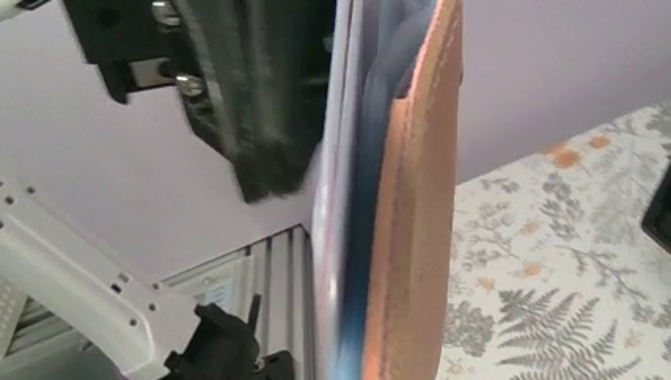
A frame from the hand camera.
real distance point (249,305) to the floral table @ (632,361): 16.5 in
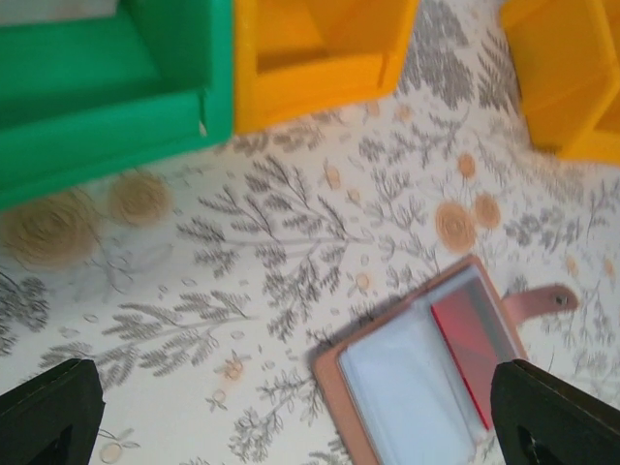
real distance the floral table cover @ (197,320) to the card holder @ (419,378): 5.3 in
